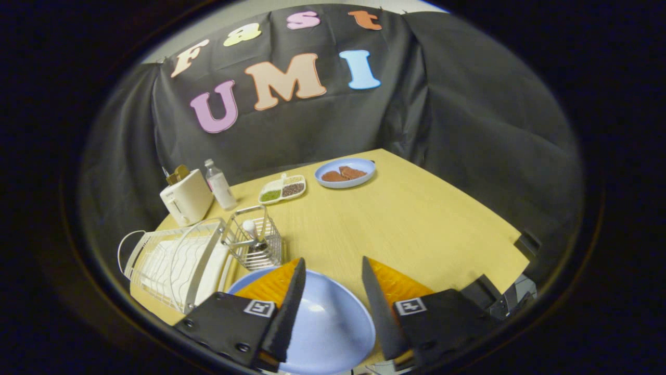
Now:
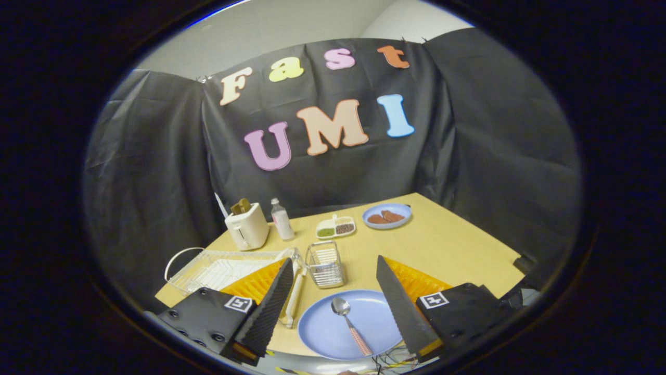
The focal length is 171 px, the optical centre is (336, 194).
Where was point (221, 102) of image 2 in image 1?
[172, 74]
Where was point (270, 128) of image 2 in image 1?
[217, 88]
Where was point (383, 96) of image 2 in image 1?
[346, 51]
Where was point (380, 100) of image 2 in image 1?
[342, 54]
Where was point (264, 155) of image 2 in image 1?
[209, 117]
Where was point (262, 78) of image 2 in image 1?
[216, 46]
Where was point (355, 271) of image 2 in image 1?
[301, 246]
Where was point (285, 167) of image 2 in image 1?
[232, 127]
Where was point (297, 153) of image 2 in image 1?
[244, 110]
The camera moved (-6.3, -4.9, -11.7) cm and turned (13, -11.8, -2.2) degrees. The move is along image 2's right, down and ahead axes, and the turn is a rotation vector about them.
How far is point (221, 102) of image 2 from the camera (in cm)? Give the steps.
Same point in image 1: (172, 74)
Lens distortion: too large to triangulate
Depth by eye ≈ 84.2 cm
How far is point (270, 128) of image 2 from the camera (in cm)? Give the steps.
Same point in image 1: (217, 88)
Lens distortion: too large to triangulate
Depth by eye ≈ 90.3 cm
